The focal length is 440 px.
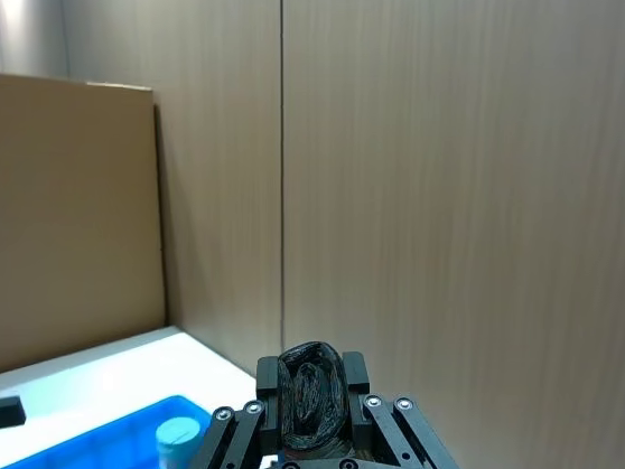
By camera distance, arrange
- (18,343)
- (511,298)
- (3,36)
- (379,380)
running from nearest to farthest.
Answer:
(511,298)
(379,380)
(18,343)
(3,36)

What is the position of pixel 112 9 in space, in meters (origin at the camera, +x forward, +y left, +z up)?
(0.992, 0.461, 0.520)

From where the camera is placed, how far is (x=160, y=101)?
879 millimetres

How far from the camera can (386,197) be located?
0.513m

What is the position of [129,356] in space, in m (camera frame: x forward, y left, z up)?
(0.842, 0.355, -0.237)

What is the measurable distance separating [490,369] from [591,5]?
0.333m

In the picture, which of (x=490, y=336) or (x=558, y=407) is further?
(x=490, y=336)

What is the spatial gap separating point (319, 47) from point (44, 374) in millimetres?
719

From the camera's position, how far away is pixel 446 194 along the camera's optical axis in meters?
0.457

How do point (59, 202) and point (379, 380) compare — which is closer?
point (379, 380)

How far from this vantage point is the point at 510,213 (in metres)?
0.411

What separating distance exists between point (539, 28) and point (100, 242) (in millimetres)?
805

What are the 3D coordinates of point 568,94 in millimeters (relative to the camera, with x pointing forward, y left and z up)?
(362, -209, 115)

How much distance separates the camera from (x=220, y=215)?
780 mm

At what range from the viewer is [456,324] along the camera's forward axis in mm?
468

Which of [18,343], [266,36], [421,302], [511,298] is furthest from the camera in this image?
[18,343]

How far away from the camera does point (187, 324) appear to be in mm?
931

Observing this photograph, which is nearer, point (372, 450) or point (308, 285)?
point (372, 450)

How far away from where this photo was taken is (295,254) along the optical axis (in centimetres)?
64.9

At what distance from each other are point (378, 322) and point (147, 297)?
600mm

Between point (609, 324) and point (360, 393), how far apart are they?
317 mm

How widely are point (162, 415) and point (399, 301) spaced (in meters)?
0.338

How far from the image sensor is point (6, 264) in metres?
0.749
